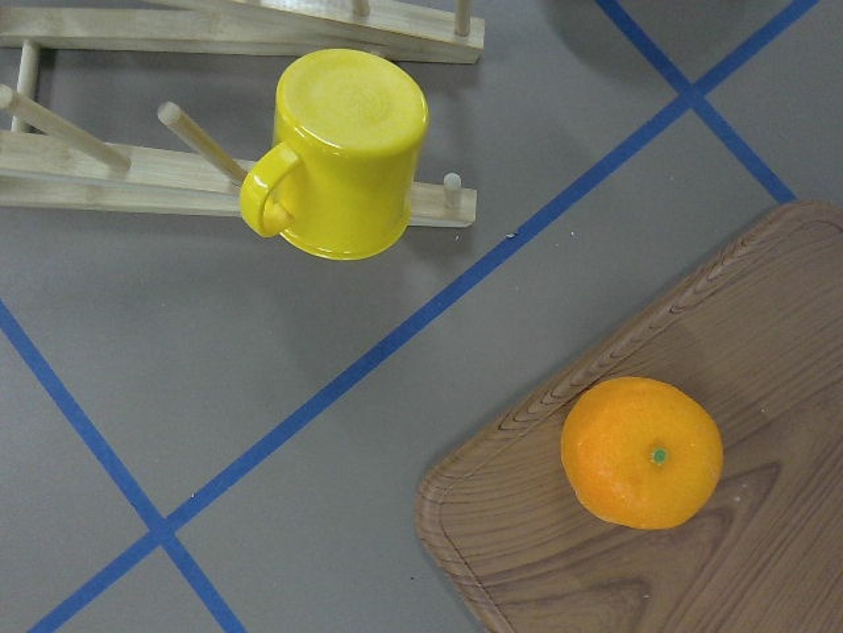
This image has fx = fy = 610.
**Output the position of the yellow cup relative to the camera: x, y, z in mm, axes x right, y down, z forward.**
(-39, -55, 262)

